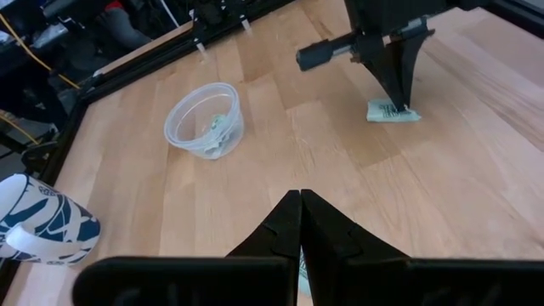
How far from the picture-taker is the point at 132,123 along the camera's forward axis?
51.1 centimetres

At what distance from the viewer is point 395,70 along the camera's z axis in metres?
0.28

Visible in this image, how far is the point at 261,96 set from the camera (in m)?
0.41

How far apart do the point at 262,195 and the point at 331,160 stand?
0.275ft

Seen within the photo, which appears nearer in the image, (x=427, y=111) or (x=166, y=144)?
(x=427, y=111)

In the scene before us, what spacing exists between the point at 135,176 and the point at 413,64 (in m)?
0.39

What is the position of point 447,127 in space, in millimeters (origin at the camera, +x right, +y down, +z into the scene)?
(170, -28, 268)

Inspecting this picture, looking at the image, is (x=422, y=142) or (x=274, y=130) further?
(x=274, y=130)

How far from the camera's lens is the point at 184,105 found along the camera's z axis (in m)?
0.38

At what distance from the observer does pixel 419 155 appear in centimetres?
26.1

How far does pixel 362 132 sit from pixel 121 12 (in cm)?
266.9

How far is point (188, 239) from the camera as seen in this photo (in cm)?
30.5

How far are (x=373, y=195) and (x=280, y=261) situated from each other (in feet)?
0.79

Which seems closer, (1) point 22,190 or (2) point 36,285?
(1) point 22,190

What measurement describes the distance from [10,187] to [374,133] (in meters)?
0.41

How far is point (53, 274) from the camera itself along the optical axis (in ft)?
1.15

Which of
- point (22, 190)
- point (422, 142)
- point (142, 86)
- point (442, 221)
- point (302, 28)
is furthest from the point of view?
point (142, 86)

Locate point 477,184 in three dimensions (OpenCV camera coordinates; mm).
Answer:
(169, 24, 227)

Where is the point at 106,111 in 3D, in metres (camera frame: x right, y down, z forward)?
(-0.360, -0.095, 0.585)

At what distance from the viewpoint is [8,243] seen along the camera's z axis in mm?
262

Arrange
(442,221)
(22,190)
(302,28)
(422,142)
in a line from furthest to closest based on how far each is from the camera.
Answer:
1. (302,28)
2. (22,190)
3. (422,142)
4. (442,221)

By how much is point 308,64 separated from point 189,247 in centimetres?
22.8

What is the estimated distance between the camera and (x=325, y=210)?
0.09m
